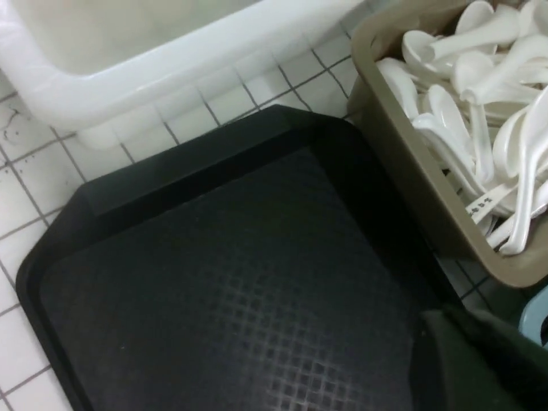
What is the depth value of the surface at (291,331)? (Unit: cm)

I'd say 41.1 cm.

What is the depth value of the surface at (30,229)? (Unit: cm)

I'd say 38.1 cm.

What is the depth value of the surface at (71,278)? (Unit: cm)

I'd say 37.7 cm.

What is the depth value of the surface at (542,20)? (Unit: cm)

I'd say 49.6 cm.

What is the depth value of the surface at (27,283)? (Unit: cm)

I'd say 36.1 cm.

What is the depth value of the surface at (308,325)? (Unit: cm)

I'd say 41.6 cm.

